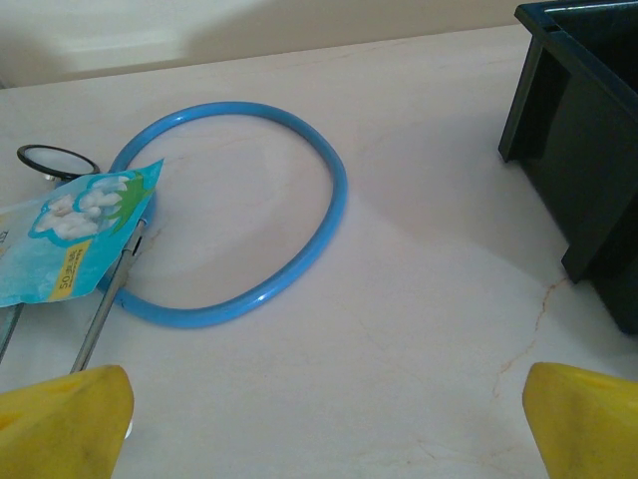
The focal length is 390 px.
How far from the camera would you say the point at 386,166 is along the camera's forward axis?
25.2 cm

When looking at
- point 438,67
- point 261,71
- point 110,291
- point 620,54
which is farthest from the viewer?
point 261,71

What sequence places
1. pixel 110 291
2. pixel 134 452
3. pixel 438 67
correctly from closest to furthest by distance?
pixel 134 452 < pixel 110 291 < pixel 438 67

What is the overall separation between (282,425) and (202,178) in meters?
0.17

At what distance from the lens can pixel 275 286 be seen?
7.51 inches

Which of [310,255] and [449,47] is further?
[449,47]

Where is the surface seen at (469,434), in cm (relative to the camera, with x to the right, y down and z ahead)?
(5.5, 7.2, 14.4)

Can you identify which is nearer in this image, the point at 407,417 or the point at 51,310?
the point at 407,417

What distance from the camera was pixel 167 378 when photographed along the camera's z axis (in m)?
0.17

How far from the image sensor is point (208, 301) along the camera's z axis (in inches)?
7.59

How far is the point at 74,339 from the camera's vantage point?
0.18 metres

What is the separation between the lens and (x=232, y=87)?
34.2cm

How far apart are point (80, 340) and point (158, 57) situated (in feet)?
1.07

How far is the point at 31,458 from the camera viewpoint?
0.07 m

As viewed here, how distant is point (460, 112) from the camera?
0.938 feet

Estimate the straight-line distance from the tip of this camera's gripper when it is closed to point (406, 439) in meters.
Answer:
0.07

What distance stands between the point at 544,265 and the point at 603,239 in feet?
0.12

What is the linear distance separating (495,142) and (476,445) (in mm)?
191

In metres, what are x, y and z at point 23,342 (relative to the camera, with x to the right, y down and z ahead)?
(-0.141, 0.050, 0.185)

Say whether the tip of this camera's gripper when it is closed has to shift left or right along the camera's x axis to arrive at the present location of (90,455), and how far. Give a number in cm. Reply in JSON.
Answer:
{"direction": "left", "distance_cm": 4.9}

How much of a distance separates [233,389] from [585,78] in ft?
0.64

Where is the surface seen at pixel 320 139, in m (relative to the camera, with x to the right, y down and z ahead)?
(0.001, -0.068, 0.266)

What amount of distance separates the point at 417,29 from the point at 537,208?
279 mm

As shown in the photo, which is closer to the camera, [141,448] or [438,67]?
[141,448]

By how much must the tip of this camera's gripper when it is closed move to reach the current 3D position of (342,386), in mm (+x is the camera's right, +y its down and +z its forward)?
(8, 25, 66)

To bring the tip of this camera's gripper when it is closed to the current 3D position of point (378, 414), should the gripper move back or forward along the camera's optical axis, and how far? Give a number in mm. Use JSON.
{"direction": "forward", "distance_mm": 58}

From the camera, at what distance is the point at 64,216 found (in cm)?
19.7
